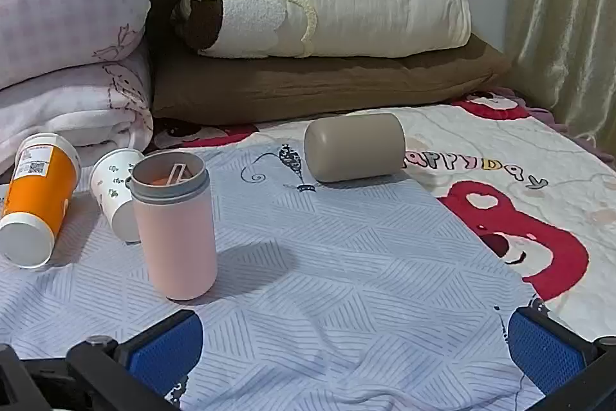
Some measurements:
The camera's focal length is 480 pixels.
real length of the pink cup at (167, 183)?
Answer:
Estimated 123 mm.
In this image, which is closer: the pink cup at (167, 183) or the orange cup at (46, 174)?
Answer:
The pink cup is the nearer one.
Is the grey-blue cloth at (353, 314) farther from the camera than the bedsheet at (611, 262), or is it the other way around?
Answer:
The bedsheet is further away.
